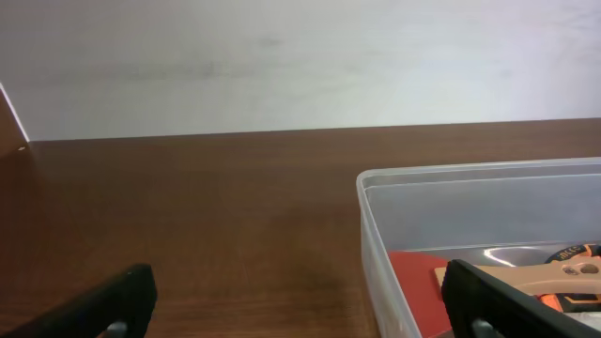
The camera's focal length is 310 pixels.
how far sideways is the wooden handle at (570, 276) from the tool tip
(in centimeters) 22.0 centimeters to the right
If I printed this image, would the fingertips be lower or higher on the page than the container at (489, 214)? lower
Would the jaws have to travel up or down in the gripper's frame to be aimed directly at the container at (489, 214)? down
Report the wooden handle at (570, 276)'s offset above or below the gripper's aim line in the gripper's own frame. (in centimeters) 11.5 centimeters down
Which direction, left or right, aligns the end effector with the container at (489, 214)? right
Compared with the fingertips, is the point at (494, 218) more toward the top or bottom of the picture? top
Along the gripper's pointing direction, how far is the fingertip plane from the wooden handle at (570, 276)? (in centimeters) 11.3 centimeters
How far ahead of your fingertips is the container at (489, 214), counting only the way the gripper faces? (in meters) 0.186 meters
